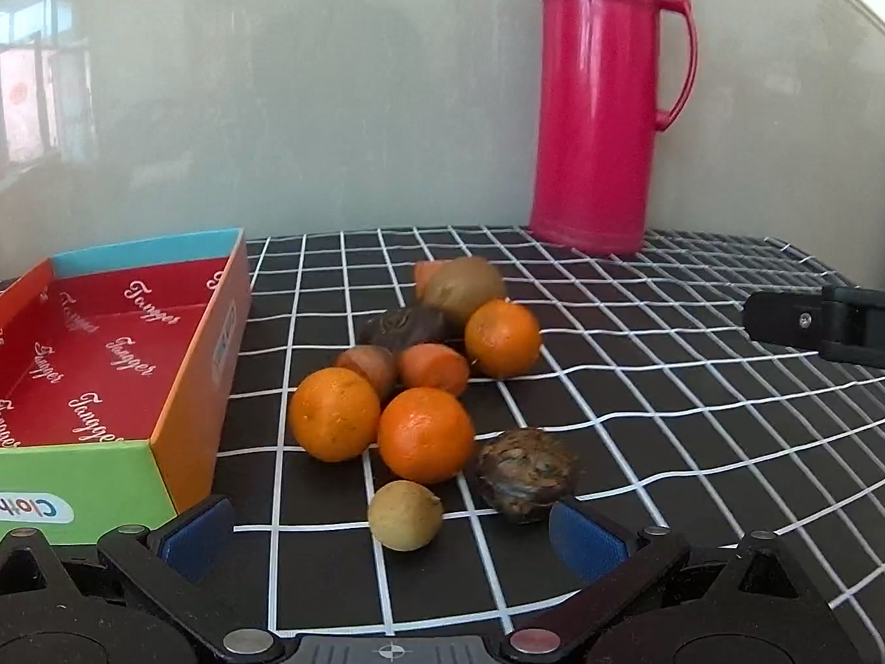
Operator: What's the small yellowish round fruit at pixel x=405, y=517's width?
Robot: 2.5cm
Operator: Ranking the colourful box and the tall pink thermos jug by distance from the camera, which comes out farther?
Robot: the tall pink thermos jug
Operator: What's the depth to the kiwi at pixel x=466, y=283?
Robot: 27.7cm
